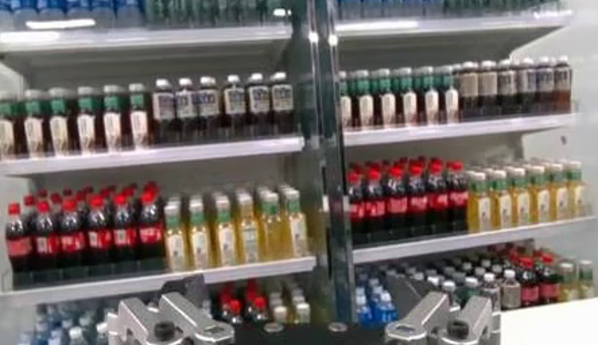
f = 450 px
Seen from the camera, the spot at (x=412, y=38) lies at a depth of 1.55 meters.
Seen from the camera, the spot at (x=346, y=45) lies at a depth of 1.54 meters.
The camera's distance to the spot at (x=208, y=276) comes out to 1.26 meters.
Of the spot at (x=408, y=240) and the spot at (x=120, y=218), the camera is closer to the spot at (x=120, y=218).
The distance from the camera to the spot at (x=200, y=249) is 1.29 meters.
